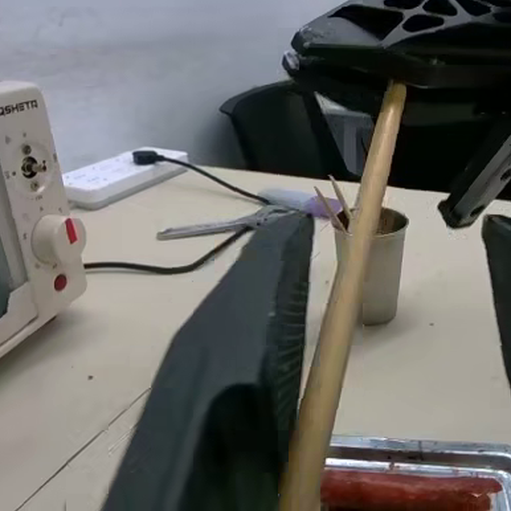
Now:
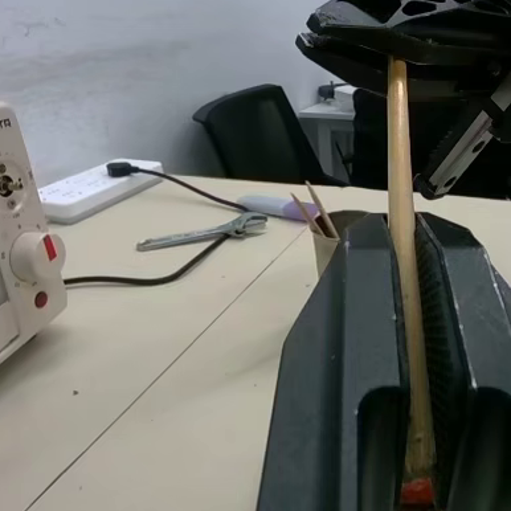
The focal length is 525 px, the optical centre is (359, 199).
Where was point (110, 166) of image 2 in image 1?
[136, 153]
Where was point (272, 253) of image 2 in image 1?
hidden
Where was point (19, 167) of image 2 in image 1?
[44, 149]
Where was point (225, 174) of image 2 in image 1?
[249, 166]
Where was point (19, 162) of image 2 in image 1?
[44, 144]
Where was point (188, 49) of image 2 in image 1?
[218, 41]
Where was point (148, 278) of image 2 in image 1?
[168, 267]
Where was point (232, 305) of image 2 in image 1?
hidden
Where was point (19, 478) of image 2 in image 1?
[30, 459]
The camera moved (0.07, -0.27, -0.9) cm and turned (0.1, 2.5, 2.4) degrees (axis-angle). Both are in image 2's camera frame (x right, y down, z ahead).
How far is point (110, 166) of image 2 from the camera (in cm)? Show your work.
Match in image 1: (136, 153)
Lens distortion: small
Corrected for the turn = (136, 153) rotated by (-0.1, -2.5, -2.4) degrees = (107, 163)
Disparity in x = 107 − 110 = -3 px, too small to triangulate
Depth ≈ 74.7 cm
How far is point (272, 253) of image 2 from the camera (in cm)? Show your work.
Match in image 1: hidden, so can't triangulate
Depth ≈ 57.3 cm
